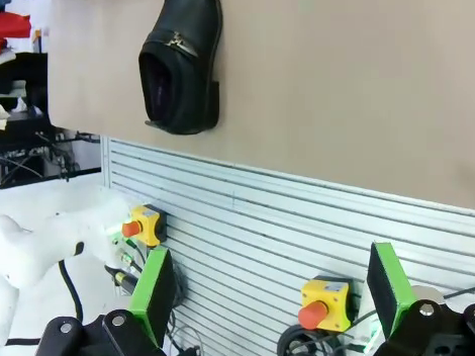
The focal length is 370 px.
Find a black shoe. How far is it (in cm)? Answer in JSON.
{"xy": [179, 49], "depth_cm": 46.3}
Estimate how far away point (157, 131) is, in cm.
62.7
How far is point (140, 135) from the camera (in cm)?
65.6
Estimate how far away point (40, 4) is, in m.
3.069
